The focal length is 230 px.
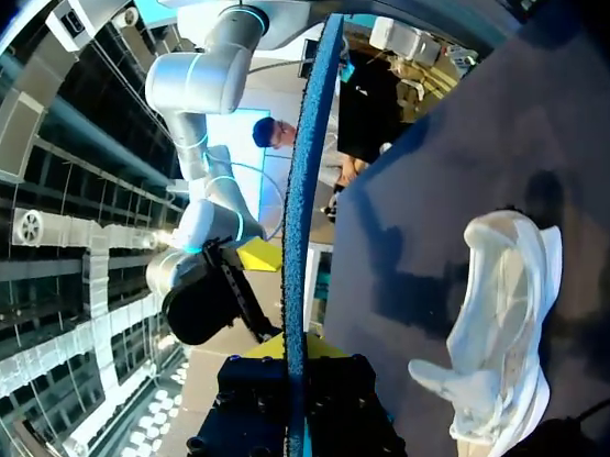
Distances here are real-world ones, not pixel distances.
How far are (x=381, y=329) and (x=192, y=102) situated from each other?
61.6 centimetres

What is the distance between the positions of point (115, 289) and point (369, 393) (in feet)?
20.16

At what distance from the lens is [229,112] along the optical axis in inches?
14.25

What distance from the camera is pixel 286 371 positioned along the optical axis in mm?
68

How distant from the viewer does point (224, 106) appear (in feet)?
1.13

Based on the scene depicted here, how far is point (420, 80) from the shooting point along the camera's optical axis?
1533 mm

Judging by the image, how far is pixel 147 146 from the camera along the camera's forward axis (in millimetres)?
4493

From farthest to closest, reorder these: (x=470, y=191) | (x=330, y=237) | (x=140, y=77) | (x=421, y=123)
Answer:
(x=140, y=77)
(x=330, y=237)
(x=421, y=123)
(x=470, y=191)

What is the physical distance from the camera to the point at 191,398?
176.8cm

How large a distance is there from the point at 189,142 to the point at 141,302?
19.576ft

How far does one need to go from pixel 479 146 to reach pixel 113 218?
597.1cm

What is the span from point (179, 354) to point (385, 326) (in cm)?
744.1

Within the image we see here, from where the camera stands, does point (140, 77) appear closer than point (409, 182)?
No

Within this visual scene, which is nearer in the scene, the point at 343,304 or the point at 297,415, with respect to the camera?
the point at 297,415

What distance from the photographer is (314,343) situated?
0.307 feet

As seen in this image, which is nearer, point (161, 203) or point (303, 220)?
point (303, 220)

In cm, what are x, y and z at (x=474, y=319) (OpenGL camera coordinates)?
(17.0, -8.6, -17.3)

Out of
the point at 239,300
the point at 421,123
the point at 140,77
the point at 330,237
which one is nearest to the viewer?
the point at 239,300

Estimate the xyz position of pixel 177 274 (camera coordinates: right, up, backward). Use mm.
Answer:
(-178, -62, -285)

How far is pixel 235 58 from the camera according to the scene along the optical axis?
0.32 m

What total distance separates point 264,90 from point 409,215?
237.6 centimetres

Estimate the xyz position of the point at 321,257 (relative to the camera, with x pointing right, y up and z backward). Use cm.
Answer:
(13.4, -23.5, -187.3)

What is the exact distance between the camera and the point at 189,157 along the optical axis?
463 millimetres
